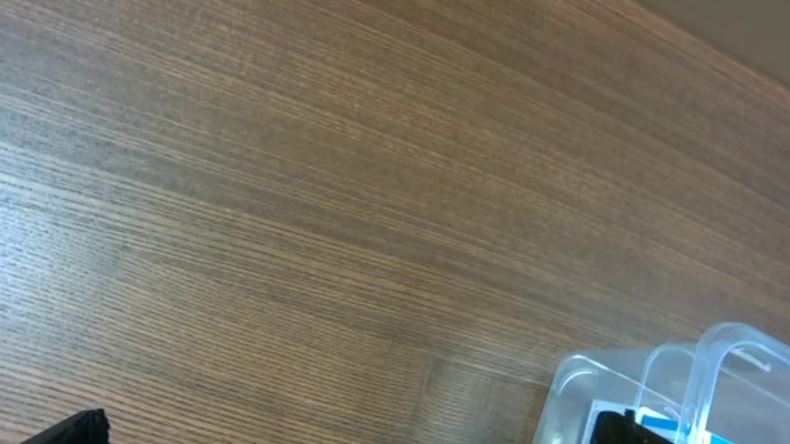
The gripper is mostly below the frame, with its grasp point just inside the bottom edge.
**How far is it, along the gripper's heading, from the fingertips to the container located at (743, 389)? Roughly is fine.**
11 cm.

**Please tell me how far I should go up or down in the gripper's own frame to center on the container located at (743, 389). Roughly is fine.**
Down 8 cm.

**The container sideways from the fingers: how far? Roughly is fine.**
Right 18 cm.

